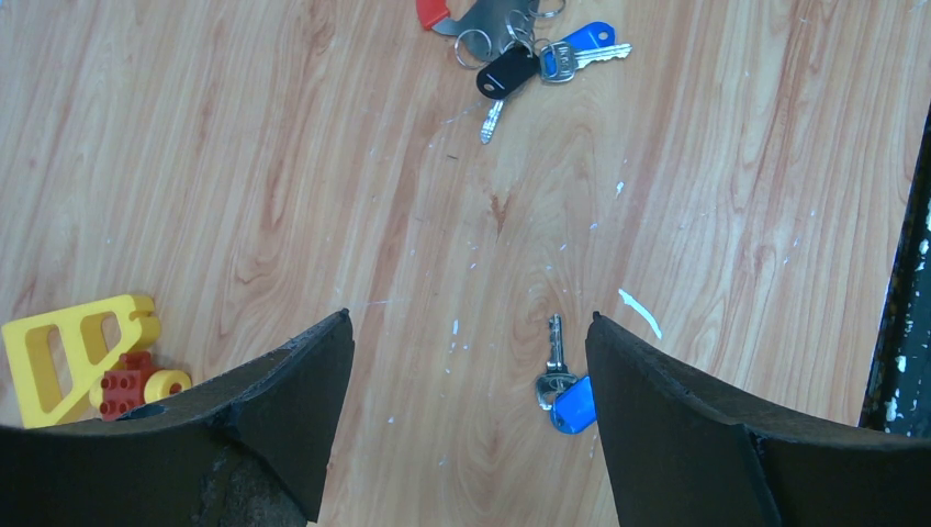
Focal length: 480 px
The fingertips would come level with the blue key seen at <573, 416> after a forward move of 2 cm.
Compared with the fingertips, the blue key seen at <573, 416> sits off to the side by 6 cm to the right.
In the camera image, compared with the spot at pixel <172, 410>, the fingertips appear higher.
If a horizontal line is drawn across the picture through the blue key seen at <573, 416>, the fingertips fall above it.
